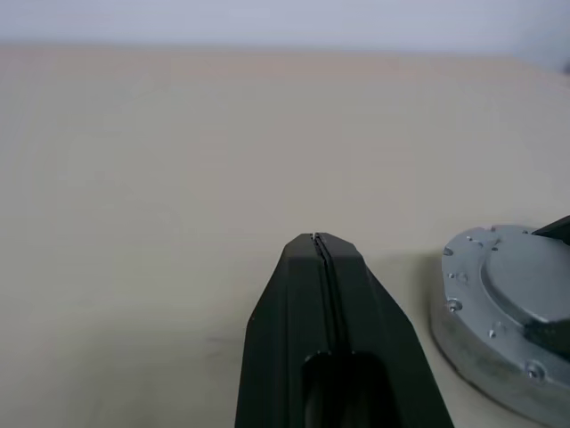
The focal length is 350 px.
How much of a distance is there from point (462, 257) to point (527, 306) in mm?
36

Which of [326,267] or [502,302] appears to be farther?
[502,302]

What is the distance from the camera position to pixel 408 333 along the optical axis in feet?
0.203

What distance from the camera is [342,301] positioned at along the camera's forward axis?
6.4cm

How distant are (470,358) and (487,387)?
0.043 ft

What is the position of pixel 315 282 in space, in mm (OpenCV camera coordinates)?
(6, 13, 68)

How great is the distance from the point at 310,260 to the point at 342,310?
0.014m

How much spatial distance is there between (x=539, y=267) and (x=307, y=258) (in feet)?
0.464

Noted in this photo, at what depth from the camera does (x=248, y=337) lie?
62 mm

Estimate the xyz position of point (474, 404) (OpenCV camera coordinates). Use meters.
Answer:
(0.079, 0.078, 0.144)

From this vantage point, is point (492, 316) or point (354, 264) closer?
point (354, 264)

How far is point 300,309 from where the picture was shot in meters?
0.063

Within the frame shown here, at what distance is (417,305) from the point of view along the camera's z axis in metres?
0.183

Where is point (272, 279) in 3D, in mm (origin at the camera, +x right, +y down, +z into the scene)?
(-2, 13, 73)

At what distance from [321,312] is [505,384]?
0.387ft

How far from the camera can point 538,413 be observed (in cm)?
13.3

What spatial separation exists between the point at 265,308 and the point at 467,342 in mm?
117

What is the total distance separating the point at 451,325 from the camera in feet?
0.493

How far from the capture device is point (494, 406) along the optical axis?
0.144m

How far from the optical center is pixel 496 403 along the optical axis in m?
0.144

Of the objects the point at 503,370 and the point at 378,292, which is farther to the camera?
the point at 503,370
